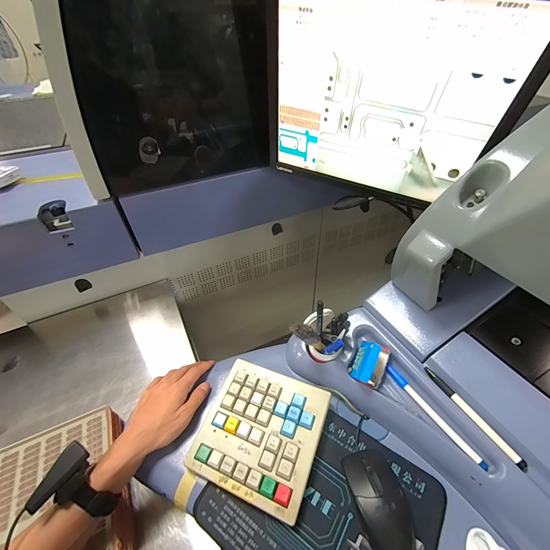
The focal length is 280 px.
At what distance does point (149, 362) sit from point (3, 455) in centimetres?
24.7

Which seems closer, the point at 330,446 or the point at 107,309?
the point at 330,446

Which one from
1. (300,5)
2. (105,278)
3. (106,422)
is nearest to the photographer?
(300,5)

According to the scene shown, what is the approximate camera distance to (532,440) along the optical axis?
310mm

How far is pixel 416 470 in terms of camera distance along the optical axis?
36.6 cm

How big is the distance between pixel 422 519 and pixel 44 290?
32.24 inches

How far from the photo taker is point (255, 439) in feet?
1.24

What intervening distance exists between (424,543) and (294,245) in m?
0.74

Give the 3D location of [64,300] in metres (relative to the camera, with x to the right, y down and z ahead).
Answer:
(-0.523, 0.064, 0.703)

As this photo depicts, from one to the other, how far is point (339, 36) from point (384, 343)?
44.7cm

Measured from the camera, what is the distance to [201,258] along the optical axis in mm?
812

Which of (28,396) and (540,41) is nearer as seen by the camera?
(540,41)

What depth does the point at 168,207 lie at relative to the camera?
61.6cm

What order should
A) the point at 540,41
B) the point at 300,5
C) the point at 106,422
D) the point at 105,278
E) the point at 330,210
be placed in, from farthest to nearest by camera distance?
the point at 330,210 → the point at 105,278 → the point at 106,422 → the point at 300,5 → the point at 540,41

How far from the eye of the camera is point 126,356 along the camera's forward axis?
2.039 feet

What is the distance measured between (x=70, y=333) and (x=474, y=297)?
82.9 cm

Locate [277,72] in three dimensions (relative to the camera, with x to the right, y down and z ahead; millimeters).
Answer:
(4, -334, 467)

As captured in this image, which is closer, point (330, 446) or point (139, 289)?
point (330, 446)

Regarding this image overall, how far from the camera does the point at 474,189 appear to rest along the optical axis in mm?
321

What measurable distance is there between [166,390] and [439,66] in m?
0.59

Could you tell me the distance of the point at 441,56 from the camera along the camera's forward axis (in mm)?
366

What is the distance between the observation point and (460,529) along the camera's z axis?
12.58 inches

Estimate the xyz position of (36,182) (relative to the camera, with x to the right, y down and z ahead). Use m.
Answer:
(-0.524, -0.203, 0.622)
